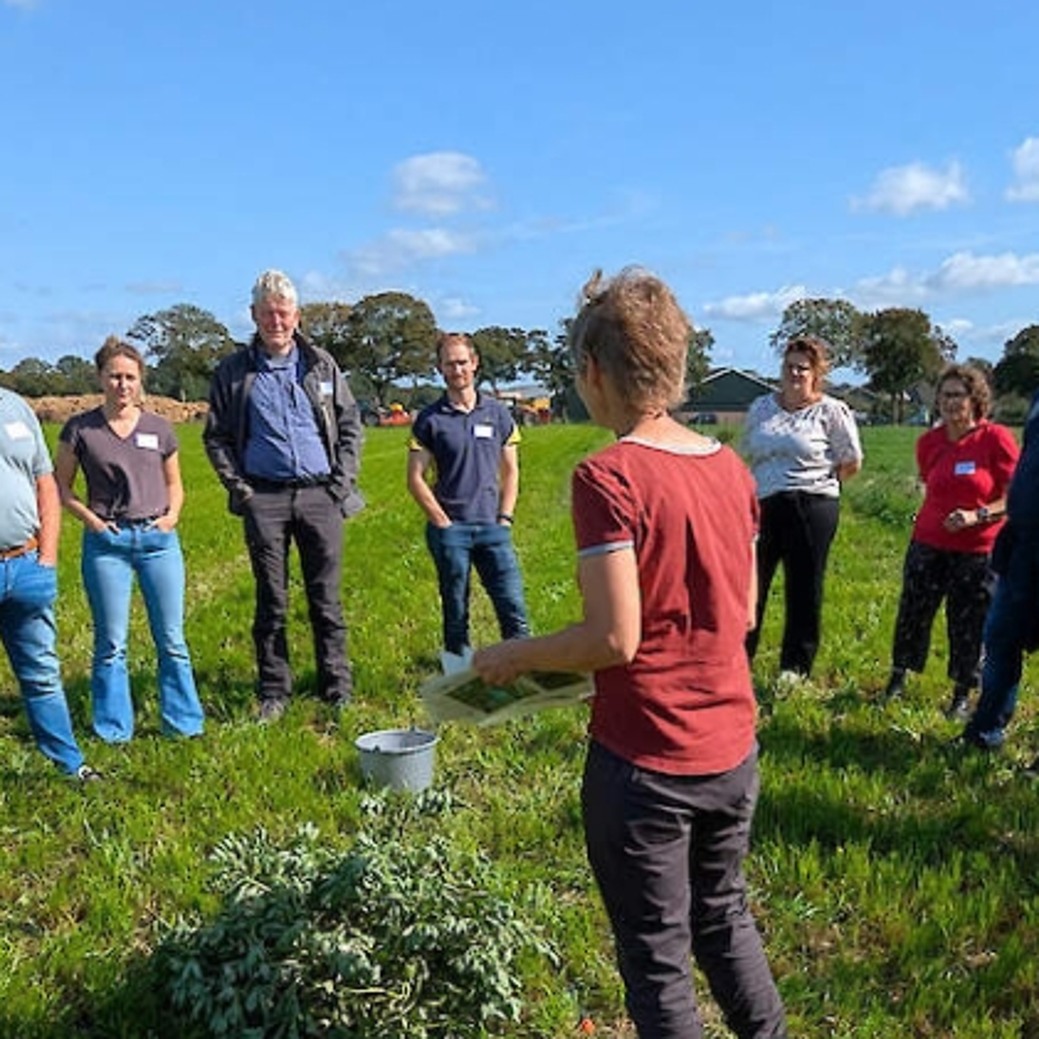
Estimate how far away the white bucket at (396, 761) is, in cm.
480.5
